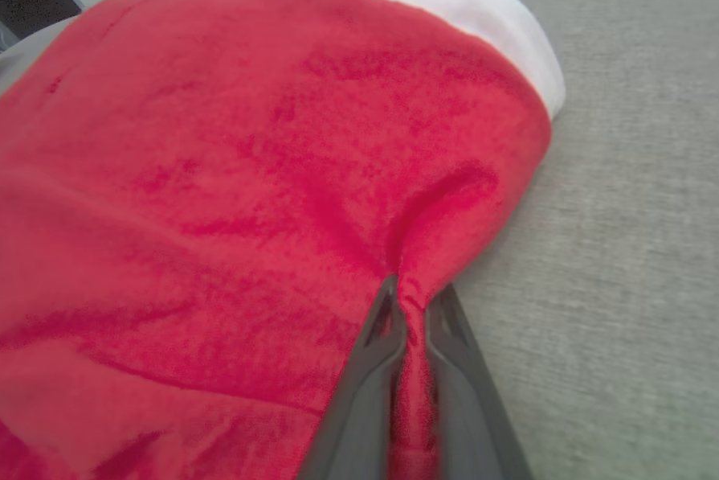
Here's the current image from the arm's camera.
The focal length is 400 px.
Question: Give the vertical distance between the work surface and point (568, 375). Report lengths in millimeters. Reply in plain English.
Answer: It's 0 millimeters up.

